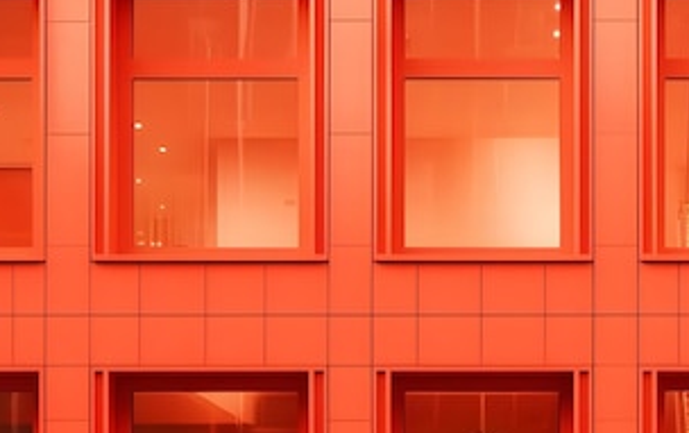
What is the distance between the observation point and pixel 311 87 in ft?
65.0

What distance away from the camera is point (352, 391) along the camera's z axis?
63.1 feet

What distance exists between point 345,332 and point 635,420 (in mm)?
3540

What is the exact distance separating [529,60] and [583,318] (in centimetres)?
324

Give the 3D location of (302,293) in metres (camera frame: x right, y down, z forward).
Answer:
(-0.49, 0.90, 19.35)

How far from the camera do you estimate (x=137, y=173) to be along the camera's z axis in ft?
66.3

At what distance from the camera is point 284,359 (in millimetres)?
19321

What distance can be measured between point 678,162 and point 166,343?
21.2 feet

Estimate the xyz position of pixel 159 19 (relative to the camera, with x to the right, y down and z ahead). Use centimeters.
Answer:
(-224, -240, 2032)

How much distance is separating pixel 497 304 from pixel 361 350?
1.68 meters

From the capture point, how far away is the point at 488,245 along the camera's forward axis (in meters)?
19.7

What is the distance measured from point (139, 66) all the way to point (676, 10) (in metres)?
6.55

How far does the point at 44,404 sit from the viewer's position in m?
19.5

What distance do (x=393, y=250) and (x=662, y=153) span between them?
3454 millimetres

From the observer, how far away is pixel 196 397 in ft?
65.0

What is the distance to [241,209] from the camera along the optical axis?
65.6ft

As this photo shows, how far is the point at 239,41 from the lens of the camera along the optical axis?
20.2m

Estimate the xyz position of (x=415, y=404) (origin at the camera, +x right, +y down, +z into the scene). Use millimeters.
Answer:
(848, 2239, 19546)
